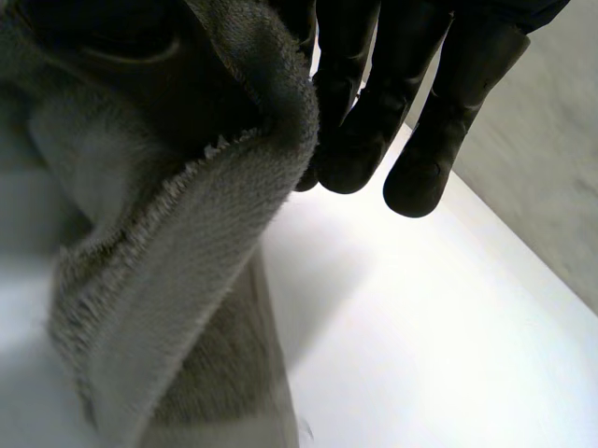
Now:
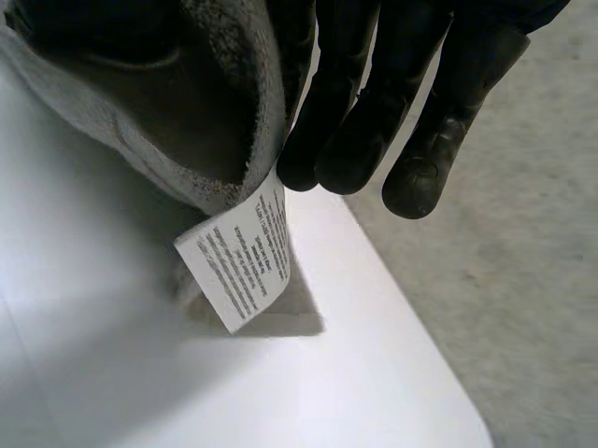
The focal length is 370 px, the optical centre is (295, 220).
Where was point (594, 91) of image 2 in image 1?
out of view
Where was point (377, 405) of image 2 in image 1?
[519, 330]
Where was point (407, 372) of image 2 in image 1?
[535, 297]
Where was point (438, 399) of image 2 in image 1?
[575, 324]
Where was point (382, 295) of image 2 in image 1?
[482, 221]
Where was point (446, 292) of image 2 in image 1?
[555, 208]
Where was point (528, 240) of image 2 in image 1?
out of view
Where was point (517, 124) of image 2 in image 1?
out of view
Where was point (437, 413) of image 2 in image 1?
[580, 339]
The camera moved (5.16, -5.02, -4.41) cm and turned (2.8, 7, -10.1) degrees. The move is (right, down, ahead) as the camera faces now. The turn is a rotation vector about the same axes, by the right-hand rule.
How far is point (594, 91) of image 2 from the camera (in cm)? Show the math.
In image 1: out of view, so can't triangulate
Depth ≈ 48.7 cm
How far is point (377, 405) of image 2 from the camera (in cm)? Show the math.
In image 1: (519, 330)
Lens distortion: small
Corrected for the turn = (519, 330) rotated by (-2.8, -7, 10.1) degrees = (442, 375)
Parallax in x = 442 − 377 = 65 px
Pixels from centre = 442 − 295 = 147 px
Depth = (focal length × move right − pixels from centre × move ahead) ÷ parallax = (370 × 5.16 − 147 × (-4.41)) ÷ 65 = (1909.2 − (-648.27)) ÷ 65 = 2557.47 ÷ 65 = 39.3 cm
